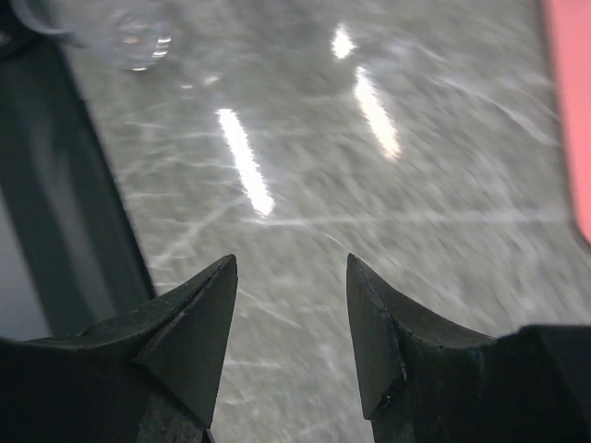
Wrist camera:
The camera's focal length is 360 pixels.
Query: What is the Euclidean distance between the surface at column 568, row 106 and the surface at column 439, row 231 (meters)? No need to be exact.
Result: 0.13
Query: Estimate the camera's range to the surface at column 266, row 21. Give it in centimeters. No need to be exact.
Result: 33
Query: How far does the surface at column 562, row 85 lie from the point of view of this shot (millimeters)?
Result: 272
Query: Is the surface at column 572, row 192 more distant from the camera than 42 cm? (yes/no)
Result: No.
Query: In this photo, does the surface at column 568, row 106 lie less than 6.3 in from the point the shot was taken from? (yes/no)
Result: No.
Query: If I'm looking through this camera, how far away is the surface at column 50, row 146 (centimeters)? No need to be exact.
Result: 37
